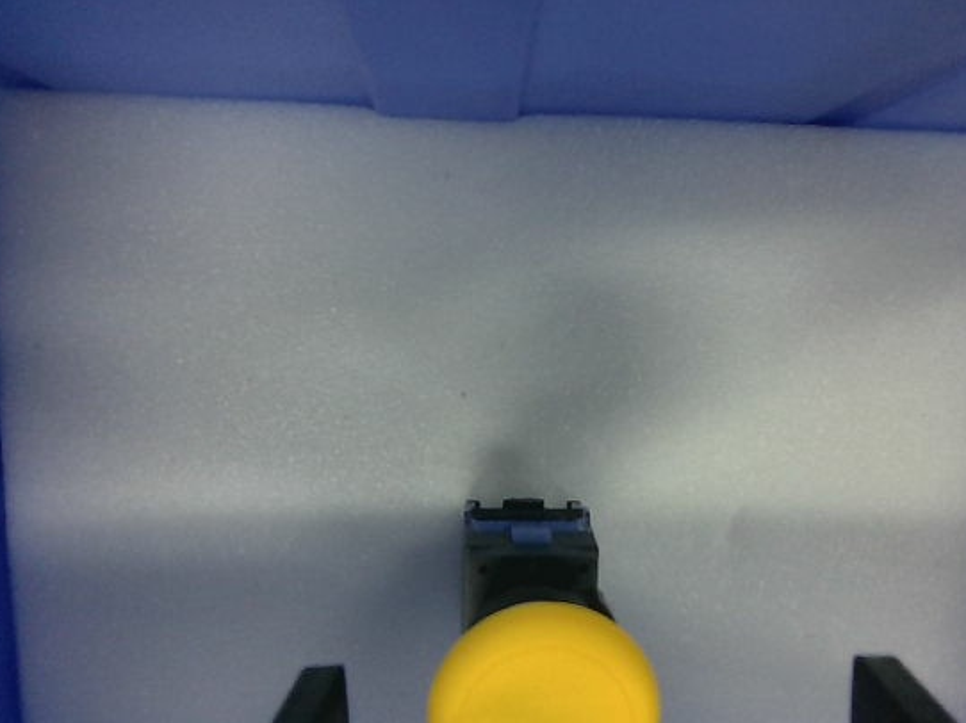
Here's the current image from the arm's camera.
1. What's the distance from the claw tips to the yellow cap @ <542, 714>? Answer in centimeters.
1.3 centimeters
